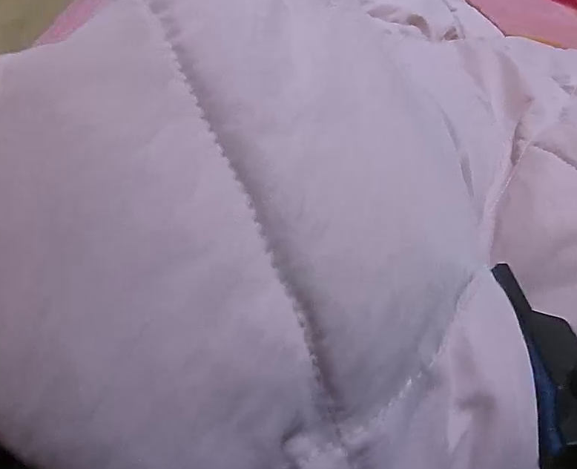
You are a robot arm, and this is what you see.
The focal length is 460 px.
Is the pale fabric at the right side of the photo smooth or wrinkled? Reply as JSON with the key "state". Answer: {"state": "wrinkled"}
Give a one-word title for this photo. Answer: Stitching
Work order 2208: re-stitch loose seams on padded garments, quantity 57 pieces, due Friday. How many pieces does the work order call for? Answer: 57 pieces
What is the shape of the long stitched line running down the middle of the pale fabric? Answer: It is a long, gently curving line that slants down to the right.
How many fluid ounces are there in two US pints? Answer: There are 32 US fluid ounces in two US pints.
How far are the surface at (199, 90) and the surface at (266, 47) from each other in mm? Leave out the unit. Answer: 17
